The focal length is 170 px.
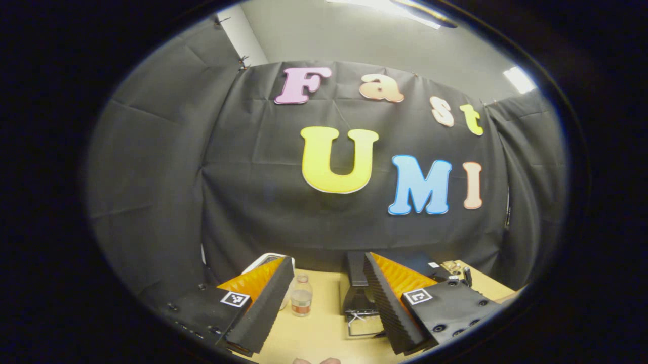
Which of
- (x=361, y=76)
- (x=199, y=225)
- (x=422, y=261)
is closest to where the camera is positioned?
(x=422, y=261)

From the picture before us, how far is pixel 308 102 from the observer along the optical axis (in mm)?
726

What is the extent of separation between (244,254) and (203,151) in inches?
25.33

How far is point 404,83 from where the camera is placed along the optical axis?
0.700m

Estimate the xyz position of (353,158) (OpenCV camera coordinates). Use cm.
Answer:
(13.4, -14.4, 71.4)

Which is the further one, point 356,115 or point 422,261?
point 356,115

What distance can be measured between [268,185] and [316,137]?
13.02 inches

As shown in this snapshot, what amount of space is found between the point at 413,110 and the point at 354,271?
903 millimetres

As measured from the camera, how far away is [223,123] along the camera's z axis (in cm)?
69.4

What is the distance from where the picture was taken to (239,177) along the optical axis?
69.8cm

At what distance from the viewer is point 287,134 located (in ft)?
2.356

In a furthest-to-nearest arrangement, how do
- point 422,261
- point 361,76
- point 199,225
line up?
point 361,76, point 199,225, point 422,261

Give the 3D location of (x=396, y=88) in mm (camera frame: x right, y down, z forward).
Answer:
(422, -649, 707)

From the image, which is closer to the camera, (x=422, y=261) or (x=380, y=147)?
(x=422, y=261)

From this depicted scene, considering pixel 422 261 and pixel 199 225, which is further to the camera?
pixel 199 225

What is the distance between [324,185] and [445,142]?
73.0 centimetres

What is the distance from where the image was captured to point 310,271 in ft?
2.322

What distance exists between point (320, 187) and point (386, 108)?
575 mm

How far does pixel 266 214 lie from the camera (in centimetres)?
71.0

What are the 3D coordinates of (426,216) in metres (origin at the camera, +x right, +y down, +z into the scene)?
(0.505, 0.166, 0.677)

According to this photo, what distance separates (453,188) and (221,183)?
3.919ft

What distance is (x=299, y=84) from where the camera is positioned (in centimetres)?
73.6

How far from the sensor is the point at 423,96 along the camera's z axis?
69.1cm
